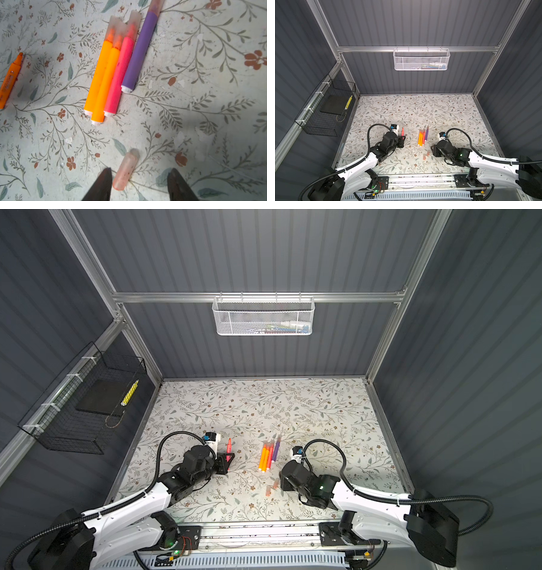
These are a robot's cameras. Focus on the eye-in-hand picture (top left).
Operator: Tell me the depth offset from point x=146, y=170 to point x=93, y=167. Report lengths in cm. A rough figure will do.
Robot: About 3 cm further away.
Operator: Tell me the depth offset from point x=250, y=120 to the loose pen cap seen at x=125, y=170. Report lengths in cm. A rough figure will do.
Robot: About 3 cm further away.
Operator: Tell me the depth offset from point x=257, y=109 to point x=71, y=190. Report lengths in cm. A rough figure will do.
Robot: About 7 cm further away.
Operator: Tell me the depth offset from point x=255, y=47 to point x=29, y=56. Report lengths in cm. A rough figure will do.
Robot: About 16 cm further away.
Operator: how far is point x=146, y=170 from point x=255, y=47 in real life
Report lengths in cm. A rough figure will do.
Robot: It's about 16 cm.
